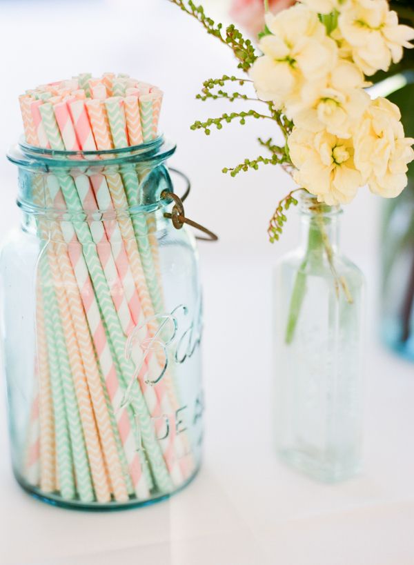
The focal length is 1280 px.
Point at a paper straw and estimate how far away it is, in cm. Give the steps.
Location: (92, 368)
Opposite edges: (51, 180), (123, 500)
Size in pixels = sqrt((123 - 51)^2 + (500 - 180)^2) = 328 px
Actual size ≈ 16.1 cm
Distance = focal length * actual size / size in pixels = 1280 * 16.1 / 328 = 62.8 cm
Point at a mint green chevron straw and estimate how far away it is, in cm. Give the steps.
Location: (57, 145)
Opposite edges: (46, 103), (132, 492)
Size in pixels = sqrt((132 - 46)^2 + (492 - 103)^2) = 398 px
Actual size ≈ 18.4 cm
Distance = focal length * actual size / size in pixels = 1280 * 18.4 / 398 = 59.2 cm
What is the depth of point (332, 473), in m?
0.68
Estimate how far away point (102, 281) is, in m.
0.62
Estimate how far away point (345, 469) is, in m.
0.68
